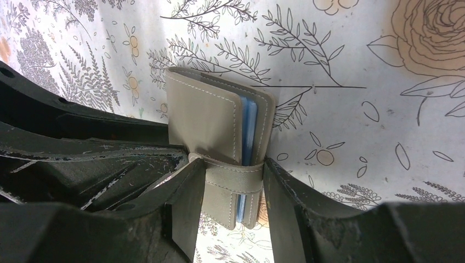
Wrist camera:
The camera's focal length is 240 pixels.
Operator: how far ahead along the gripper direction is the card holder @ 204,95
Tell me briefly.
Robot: About 2.1 cm, forward only.
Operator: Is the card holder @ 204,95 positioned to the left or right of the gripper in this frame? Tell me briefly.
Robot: Left for the card holder @ 204,95.
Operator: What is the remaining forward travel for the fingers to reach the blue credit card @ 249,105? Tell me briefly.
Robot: 1.1 cm more.
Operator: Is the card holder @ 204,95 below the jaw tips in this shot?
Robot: No.
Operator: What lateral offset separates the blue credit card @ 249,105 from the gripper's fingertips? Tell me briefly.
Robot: About 0.8 cm to the right.
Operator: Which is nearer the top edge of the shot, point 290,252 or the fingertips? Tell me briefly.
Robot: The fingertips are nearer the top of the shot than point 290,252.
